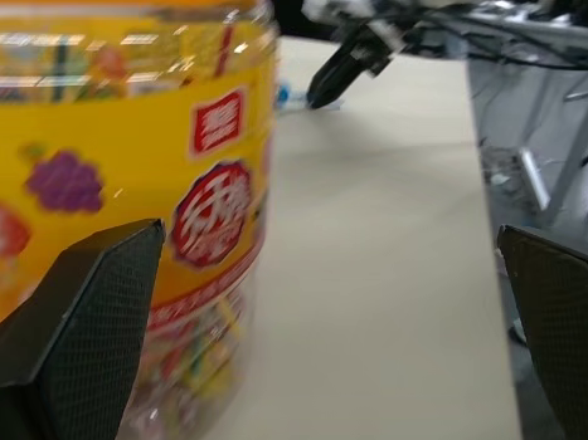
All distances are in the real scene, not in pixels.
measured distance the spot at pixel (263, 140) to the spot at pixel (572, 416) = 9.6 cm
dist the spot at pixel (168, 166) to the spot at pixel (164, 4) = 3.3 cm
nearest to cam (the spot at pixel (192, 323)|the spot at pixel (164, 4)) = The spot at pixel (164, 4)
camera-to-spot at pixel (189, 115) distance = 10.5 cm
the spot at pixel (19, 327) range from camera = 6.2 cm
the spot at pixel (572, 416) distance from viewpoint = 7.6 cm
camera range to the spot at pixel (168, 166) = 10.7 cm
distance between the spot at pixel (19, 327) and the spot at pixel (189, 115) = 5.7 cm
